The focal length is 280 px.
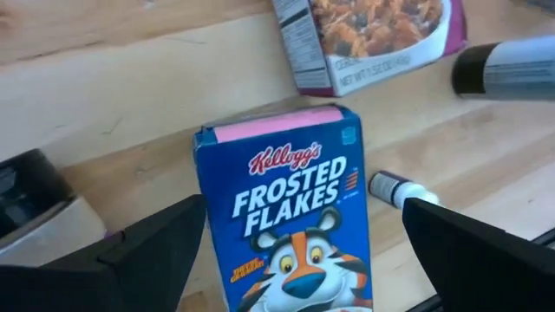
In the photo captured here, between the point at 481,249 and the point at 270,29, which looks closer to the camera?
the point at 481,249

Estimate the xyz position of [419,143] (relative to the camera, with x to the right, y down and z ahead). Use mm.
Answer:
(95, -11, 191)

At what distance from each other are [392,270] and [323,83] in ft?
0.532

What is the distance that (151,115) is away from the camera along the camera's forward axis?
5.31 inches

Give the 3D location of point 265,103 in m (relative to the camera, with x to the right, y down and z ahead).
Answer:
(-0.008, -0.030, 0.151)

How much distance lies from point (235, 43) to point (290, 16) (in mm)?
31

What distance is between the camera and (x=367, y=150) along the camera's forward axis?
0.179 m

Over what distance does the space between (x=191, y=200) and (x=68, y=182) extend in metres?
0.074

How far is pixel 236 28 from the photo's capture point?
138mm

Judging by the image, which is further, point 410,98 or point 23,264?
point 410,98

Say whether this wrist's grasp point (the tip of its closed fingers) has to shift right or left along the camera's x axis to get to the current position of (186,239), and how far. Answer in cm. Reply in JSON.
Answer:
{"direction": "left", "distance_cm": 4.0}

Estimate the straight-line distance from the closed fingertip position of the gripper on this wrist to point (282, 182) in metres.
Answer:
0.016

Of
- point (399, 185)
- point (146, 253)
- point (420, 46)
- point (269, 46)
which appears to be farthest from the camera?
point (399, 185)

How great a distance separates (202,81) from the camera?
13.9 centimetres

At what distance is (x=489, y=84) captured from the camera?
0.547ft

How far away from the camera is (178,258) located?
8.5 cm

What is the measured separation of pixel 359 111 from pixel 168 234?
0.131 meters

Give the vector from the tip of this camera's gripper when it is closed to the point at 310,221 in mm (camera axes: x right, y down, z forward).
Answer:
(4, 9, 18)

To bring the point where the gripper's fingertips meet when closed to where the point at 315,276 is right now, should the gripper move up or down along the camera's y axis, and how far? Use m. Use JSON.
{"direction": "down", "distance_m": 0.038}

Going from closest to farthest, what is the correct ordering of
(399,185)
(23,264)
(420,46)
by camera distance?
(23,264), (420,46), (399,185)

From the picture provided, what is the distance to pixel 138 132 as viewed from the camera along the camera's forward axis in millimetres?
135

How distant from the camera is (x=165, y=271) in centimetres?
7.8

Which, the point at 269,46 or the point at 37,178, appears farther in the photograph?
the point at 269,46

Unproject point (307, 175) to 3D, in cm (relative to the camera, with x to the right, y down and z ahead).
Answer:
(1.2, 0.7, 12.2)

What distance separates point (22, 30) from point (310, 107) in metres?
0.124

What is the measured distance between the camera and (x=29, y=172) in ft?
0.323

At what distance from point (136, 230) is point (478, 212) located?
253 mm
